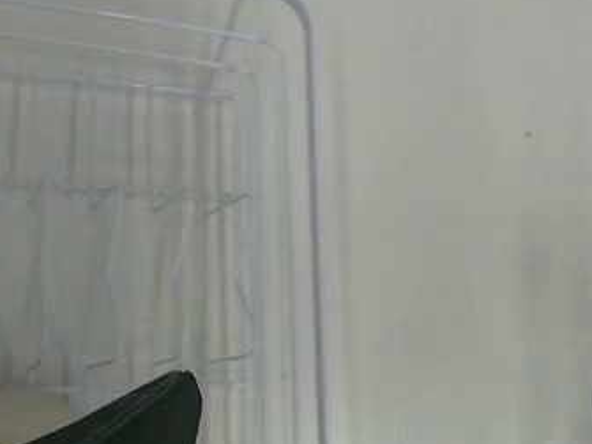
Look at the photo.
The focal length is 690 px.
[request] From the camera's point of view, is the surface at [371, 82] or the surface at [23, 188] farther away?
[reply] the surface at [371, 82]
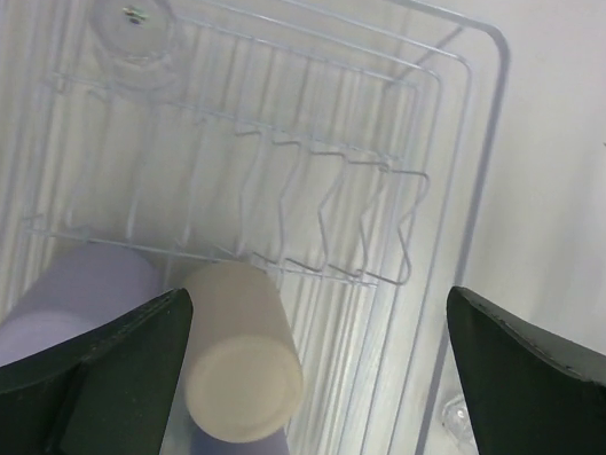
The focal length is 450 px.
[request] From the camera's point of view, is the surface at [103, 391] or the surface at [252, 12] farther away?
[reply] the surface at [252, 12]
